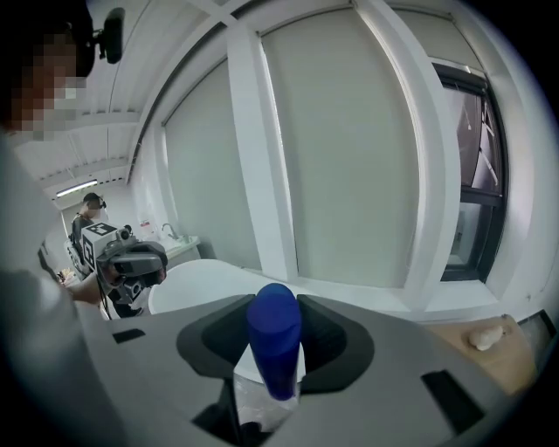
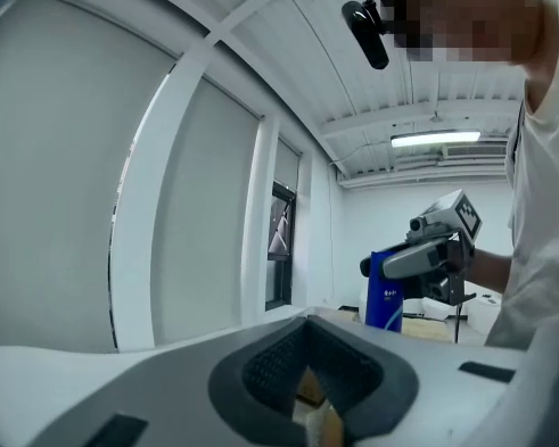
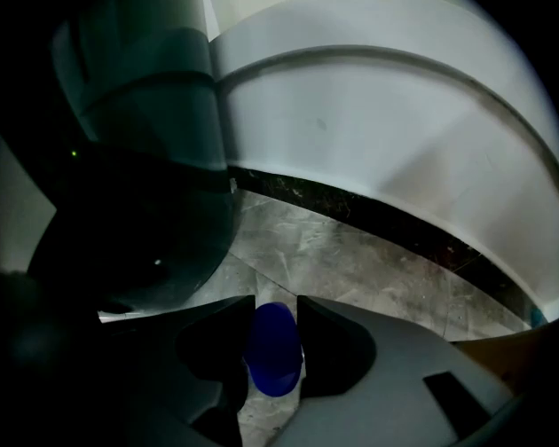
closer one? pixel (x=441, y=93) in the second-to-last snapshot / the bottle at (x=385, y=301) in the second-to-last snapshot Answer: bottle at (x=385, y=301) in the second-to-last snapshot
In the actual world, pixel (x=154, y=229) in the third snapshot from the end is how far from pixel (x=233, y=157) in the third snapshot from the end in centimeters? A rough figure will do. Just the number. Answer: 233
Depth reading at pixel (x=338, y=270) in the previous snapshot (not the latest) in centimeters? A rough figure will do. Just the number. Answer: 297
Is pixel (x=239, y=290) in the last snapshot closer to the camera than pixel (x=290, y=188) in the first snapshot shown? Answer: Yes
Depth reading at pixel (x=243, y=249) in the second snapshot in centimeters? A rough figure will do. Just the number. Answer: 155
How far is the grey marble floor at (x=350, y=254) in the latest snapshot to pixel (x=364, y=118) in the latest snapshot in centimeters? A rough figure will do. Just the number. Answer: 24
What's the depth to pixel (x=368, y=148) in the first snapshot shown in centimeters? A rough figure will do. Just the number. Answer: 55
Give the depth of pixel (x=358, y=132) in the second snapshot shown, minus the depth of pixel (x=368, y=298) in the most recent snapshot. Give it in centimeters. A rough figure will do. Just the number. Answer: 202
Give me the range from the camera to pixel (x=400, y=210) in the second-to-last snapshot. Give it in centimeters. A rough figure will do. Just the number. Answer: 275
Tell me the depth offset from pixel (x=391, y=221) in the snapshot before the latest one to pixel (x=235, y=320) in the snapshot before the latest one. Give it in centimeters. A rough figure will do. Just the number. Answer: -140
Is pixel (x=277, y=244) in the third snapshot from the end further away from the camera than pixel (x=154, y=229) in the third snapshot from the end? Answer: No
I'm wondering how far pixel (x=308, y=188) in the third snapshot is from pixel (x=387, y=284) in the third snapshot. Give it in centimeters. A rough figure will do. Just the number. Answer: 26
